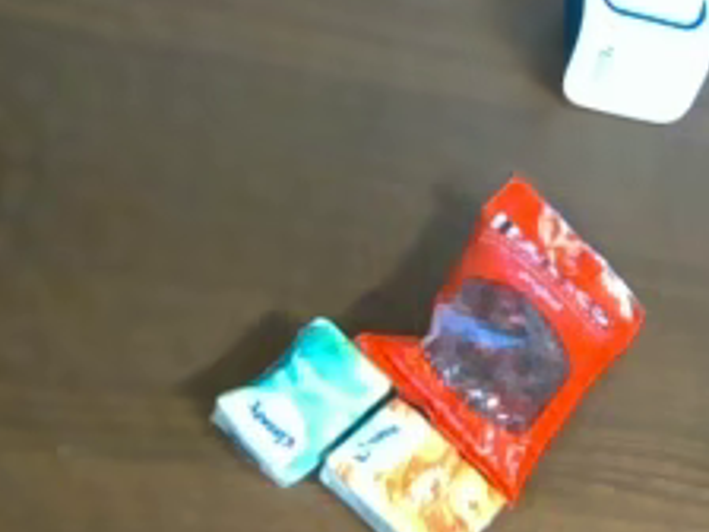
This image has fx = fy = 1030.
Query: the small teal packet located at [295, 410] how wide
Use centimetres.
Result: Approximately 4.7 cm.
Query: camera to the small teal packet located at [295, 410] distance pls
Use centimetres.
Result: Estimated at 48.7 cm.
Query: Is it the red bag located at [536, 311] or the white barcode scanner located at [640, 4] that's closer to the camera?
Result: I'd say the red bag.
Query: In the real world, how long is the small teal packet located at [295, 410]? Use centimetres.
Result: around 7.3 cm
